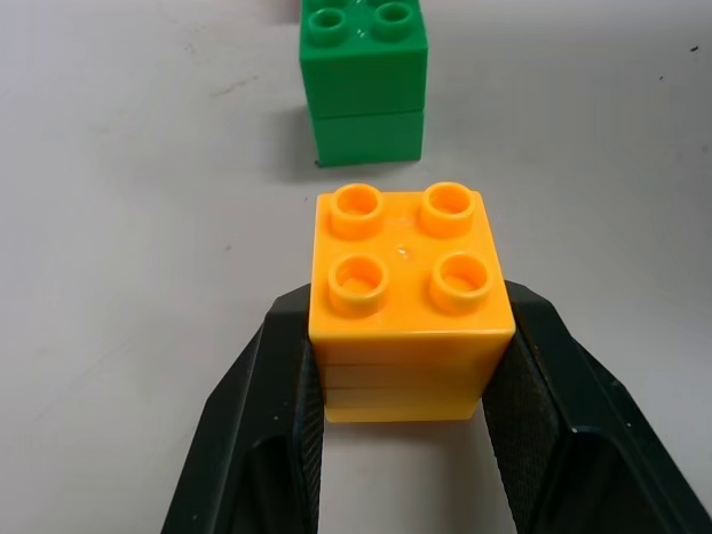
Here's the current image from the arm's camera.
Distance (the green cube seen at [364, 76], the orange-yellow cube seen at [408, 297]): 2.8 inches
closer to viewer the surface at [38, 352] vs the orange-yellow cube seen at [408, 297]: The orange-yellow cube seen at [408, 297]
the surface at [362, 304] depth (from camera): 2.7 inches
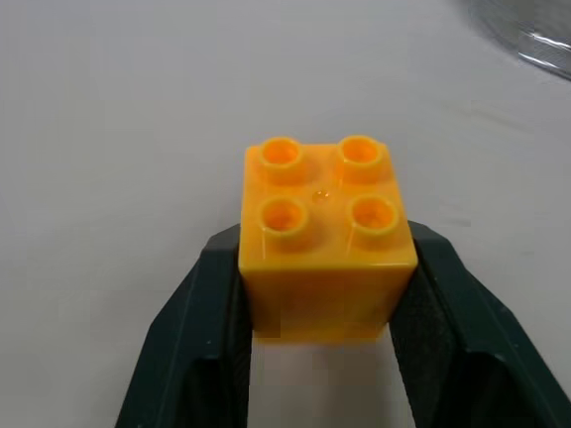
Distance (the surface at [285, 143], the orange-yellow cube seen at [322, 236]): 0.9 inches
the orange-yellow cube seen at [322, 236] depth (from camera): 2.9 inches
